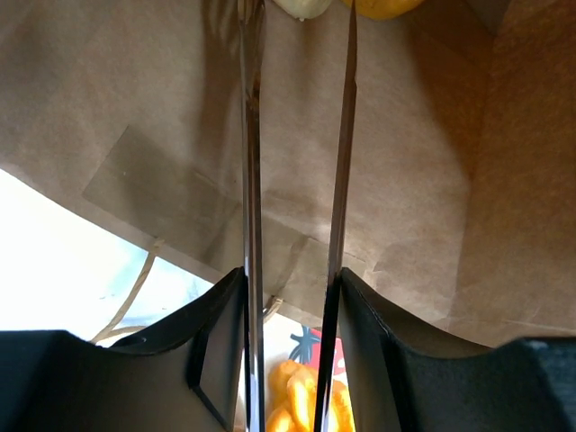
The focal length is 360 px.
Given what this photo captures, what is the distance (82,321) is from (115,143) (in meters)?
0.106

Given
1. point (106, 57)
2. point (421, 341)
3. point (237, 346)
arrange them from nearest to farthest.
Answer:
point (421, 341)
point (237, 346)
point (106, 57)

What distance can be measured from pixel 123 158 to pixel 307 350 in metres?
0.188

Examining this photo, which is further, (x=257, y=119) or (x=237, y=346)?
(x=257, y=119)

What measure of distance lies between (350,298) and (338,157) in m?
0.148

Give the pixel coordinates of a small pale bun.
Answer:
[301,8]

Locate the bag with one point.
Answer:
(414, 162)

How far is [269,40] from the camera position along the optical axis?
0.224 m

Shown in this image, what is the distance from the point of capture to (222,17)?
0.212 metres

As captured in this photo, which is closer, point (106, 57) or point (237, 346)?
point (237, 346)

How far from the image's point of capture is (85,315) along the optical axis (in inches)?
8.15

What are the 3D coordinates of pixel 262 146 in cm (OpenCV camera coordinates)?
(-2.1, -4.8, 22.8)

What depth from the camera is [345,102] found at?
0.246m

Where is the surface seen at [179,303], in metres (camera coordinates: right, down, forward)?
(-0.076, 0.054, 0.231)

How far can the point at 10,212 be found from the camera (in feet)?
0.606

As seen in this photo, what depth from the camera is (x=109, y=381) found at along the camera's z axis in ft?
0.141

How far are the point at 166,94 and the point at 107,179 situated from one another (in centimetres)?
5.8

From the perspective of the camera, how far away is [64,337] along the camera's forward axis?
0.035m

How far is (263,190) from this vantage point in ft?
0.750
